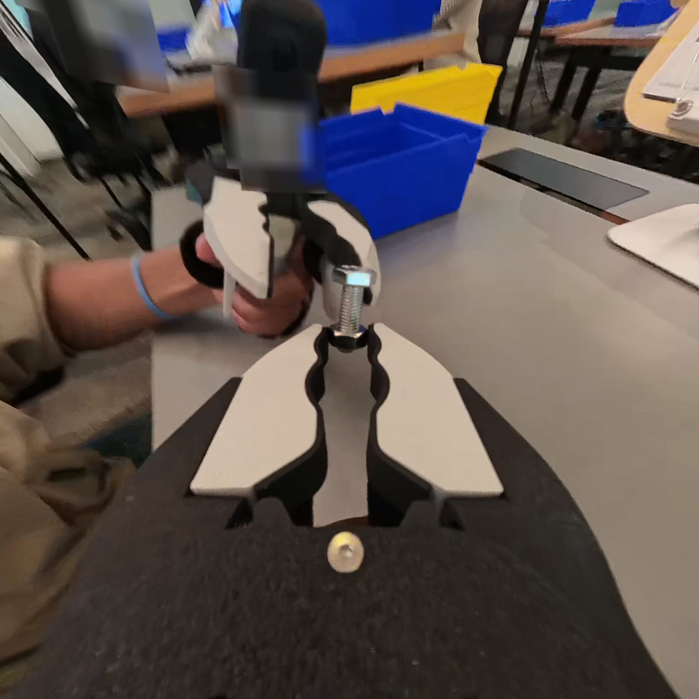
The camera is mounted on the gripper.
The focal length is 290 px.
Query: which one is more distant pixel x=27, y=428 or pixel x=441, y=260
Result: pixel x=441, y=260
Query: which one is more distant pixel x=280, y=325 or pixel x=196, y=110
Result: pixel x=196, y=110
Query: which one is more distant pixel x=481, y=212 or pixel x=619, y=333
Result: pixel x=481, y=212
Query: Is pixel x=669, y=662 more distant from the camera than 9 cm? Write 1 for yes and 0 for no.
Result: 1
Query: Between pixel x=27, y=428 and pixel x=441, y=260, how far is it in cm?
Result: 44.5
